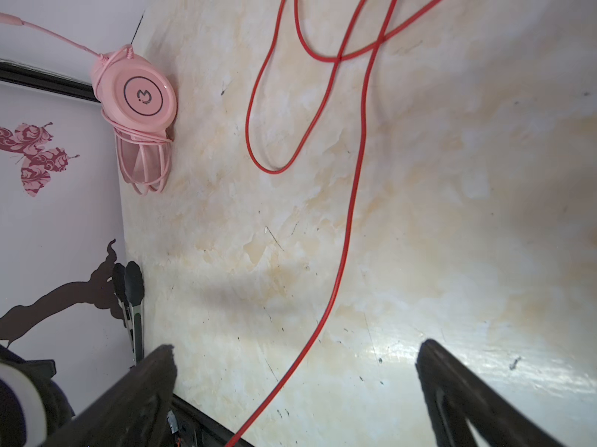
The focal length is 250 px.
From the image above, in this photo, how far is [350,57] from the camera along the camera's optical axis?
0.192 metres

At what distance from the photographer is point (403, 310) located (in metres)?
0.181

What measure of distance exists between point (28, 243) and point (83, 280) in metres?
0.139

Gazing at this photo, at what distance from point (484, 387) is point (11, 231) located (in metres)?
0.871

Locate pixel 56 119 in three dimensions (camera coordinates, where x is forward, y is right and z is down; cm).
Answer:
(65.3, -65.1, -26.3)

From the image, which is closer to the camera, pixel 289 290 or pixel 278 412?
pixel 289 290

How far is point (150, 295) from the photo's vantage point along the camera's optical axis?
0.547 metres

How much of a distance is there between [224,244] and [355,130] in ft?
0.725

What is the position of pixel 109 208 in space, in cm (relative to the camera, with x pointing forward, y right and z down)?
(70.8, -54.2, -4.2)

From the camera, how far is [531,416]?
139 mm

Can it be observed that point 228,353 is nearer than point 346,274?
No

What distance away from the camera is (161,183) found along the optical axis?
445mm

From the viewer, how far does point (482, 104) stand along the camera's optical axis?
141 millimetres

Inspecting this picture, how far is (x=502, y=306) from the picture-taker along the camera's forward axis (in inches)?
5.62

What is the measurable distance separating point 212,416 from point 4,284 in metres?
0.567

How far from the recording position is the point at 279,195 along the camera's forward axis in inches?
10.13

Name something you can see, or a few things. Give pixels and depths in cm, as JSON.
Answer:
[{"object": "pink headphones", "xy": [134, 108], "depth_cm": 35.9}]

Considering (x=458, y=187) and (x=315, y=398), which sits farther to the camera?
(x=315, y=398)
